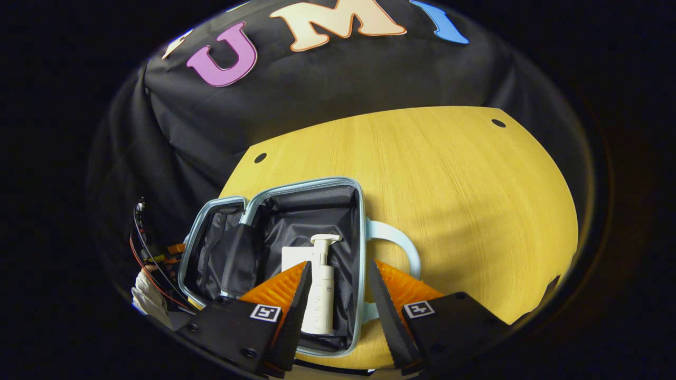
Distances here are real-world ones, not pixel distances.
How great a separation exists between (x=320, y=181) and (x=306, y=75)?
0.509 meters

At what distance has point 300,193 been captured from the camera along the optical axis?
29.9 centimetres

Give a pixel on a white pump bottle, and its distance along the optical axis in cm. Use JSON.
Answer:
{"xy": [320, 301], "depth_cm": 18.2}

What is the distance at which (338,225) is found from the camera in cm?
28.9

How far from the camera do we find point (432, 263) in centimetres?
20.4

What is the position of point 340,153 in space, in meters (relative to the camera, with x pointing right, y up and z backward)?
(0.006, 0.122, -0.439)

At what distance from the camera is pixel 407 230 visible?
25.3 cm

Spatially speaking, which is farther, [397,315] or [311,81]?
[311,81]

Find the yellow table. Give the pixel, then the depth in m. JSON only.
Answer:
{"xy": [465, 200], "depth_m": 0.246}

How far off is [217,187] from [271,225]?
770mm

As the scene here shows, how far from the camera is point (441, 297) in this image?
0.067 meters

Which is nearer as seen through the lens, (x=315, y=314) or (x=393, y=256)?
(x=315, y=314)

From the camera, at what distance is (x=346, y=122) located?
0.561 metres

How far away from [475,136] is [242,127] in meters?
0.911

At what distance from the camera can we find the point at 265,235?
1.019 feet

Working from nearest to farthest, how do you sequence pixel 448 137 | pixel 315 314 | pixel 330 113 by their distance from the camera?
pixel 315 314, pixel 448 137, pixel 330 113

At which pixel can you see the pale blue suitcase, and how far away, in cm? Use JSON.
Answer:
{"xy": [360, 231], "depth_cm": 20.5}

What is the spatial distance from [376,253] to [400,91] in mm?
615

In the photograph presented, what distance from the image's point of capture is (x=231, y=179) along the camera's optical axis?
0.561m

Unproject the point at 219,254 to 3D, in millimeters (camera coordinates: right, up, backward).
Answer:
(-265, -153, -288)
